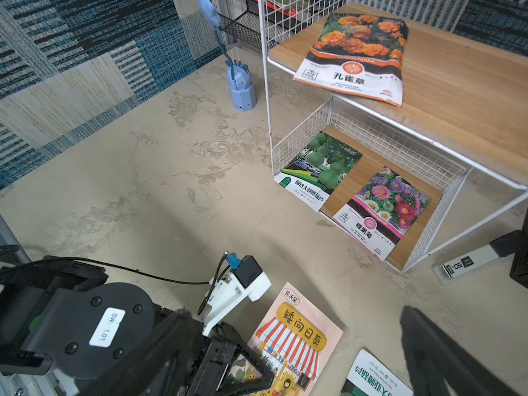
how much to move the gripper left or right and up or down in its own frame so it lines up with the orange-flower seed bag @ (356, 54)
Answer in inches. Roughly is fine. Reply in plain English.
The alignment correction needed for the orange-flower seed bag @ (356, 54) in gripper coordinates is 3 inches right and 4 inches up.
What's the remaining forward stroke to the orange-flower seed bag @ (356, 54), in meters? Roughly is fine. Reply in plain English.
Moving straight along its axis, the tool tip reaches the level of the orange-flower seed bag @ (356, 54) after 0.25 meters.
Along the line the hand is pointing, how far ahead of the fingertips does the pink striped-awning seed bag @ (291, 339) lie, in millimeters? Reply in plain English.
Looking down the gripper's axis, the fingertips are behind the pink striped-awning seed bag @ (291, 339) by 140 millimeters.
